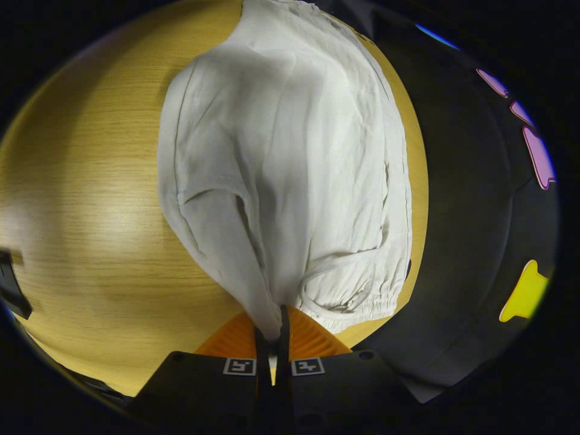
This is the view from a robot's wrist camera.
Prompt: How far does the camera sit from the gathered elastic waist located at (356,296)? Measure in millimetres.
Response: It's 201 mm away.

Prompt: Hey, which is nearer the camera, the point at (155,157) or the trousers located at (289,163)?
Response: The point at (155,157) is closest.

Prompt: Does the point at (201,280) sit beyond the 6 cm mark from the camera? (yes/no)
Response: Yes.

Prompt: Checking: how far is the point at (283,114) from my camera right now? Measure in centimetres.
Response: Around 13.6 cm.

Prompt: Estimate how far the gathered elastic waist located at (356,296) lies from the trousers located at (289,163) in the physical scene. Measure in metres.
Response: 0.179 m or so.

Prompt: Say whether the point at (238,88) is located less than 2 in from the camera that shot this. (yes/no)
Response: No.

